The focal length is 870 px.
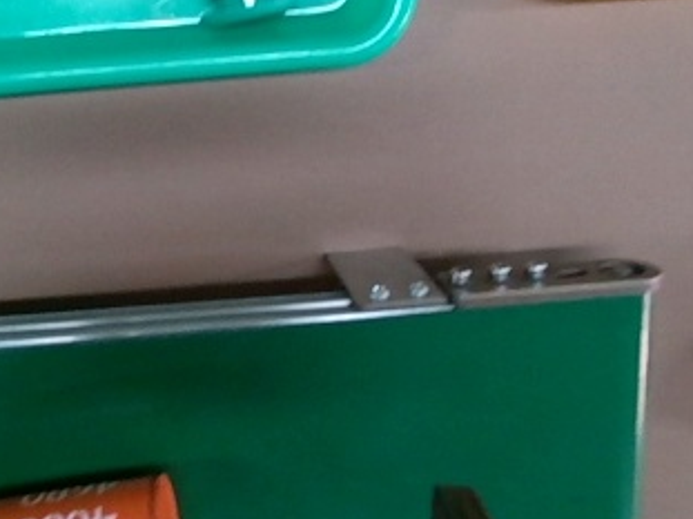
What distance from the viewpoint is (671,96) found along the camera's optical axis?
385 mm

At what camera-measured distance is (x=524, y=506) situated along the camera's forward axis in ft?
1.154

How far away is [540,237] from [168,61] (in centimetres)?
18.2

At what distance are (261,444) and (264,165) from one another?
0.115 m

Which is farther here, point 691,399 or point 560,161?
point 691,399

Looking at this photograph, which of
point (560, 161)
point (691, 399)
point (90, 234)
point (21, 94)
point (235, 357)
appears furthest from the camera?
point (691, 399)

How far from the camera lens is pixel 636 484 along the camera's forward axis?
362 mm

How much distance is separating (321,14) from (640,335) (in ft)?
0.569

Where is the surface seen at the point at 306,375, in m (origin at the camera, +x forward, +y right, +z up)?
(0.320, -0.015, -0.042)

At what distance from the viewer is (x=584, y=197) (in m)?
0.393

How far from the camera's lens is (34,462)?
0.314 metres

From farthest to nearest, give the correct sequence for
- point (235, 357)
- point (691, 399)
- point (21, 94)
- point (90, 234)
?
point (691, 399) > point (90, 234) > point (21, 94) > point (235, 357)

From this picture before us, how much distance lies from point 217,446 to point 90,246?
10.4cm

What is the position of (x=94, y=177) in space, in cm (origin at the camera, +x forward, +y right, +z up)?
(35.3, -10.6, 3.5)

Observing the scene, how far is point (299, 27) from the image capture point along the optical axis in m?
0.335

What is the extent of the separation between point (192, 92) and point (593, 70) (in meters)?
0.170

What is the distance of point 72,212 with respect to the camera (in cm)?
35.6

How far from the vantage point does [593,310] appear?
33.1cm

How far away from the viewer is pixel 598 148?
387 mm

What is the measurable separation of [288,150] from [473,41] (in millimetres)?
90

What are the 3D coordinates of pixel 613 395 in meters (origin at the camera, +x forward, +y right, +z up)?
(0.344, 0.100, -0.051)

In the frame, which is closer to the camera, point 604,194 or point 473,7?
point 473,7
